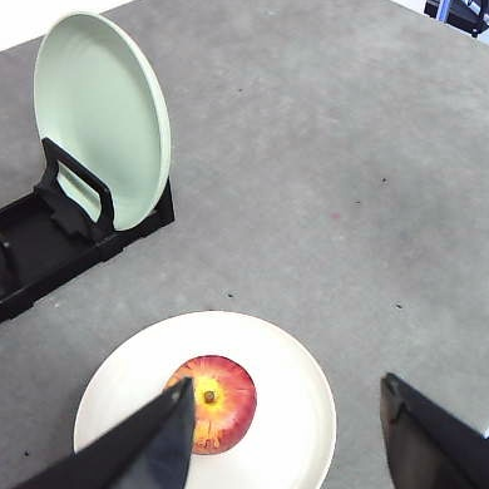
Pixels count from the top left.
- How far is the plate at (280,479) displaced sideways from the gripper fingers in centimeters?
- Left: 0.7 centimetres
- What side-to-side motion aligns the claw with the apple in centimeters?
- Left: 5.8 centimetres
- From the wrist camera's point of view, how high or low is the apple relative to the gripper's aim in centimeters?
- Down: 17.1 centimetres
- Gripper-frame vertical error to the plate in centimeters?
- Down: 22.6 centimetres
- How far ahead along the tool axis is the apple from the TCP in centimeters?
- Approximately 26.4 centimetres
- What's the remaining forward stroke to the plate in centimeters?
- Approximately 24.2 centimetres
